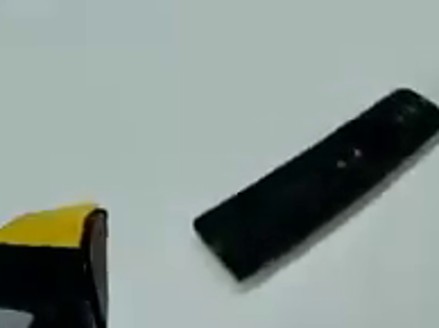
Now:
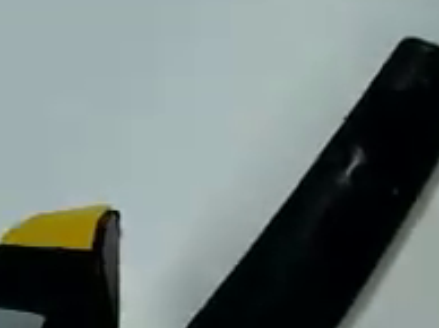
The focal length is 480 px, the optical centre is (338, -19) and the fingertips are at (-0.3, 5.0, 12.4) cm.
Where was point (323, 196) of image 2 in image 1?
[317, 168]
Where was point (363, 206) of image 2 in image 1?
[344, 180]
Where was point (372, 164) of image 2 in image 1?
[363, 158]
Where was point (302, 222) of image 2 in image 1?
[298, 179]
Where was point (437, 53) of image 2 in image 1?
[422, 102]
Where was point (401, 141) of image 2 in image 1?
[380, 146]
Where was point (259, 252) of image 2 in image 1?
[265, 187]
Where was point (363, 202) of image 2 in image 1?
[345, 177]
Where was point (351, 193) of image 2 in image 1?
[338, 169]
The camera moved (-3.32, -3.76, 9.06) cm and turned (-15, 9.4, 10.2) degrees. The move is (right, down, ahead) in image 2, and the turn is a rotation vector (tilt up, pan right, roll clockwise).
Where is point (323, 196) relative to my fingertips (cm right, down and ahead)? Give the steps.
Same point in image 1: (317, 168)
Lens distortion: significant, but it mostly cancels in the depth
With the camera's turn undone = (317, 168) rotated by (15, -9.4, -10.2) degrees = (262, 43)
Disparity in y = 43 - 196 = -153 px
Pixels from centre = 43 - (-19) = 62 px
Depth = (focal length · move down - pixels from centre · move ahead) / disparity = (480 · (-3.76) - 62 · 9.06) / (-153) = (-1804.8 - 561.72) / (-153) = -2366.52 / (-153) = 15.5 cm
Right of the camera ≈ -0.5 cm
Down from the camera ≈ 7.4 cm
From the fingertips = (right, down, depth) - fingertips = (-0.5, 7.4, 15.5) - (-0.3, 5.0, 12.4) = (-0.2, 2.4, 3.1) cm
Is that point where the fingertips would close? no
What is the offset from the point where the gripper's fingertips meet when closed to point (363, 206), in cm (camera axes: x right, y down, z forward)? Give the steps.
Same point in image 1: (344, 180)
Lens distortion: significant, but it mostly cancels in the depth
With the camera's turn undone = (344, 180) rotated by (15, -9.4, -10.2) degrees = (289, 48)
Disparity in y = 48 - 206 = -158 px
Pixels from centre = 48 - (-19) = 67 px
Depth = (focal length · move down - pixels from centre · move ahead) / disparity = (480 · (-3.76) - 67 · 9.06) / (-158) = (-1804.8 - 607.02) / (-158) = -2411.82 / (-158) = 15.3 cm
Right of the camera ≈ 0.9 cm
Down from the camera ≈ 7.8 cm
From the fingertips = (right, down, depth) - fingertips = (0.9, 7.8, 15.3) - (-0.3, 5.0, 12.4) = (1.2, 2.8, 2.9) cm
Is that point where the fingertips would close? no
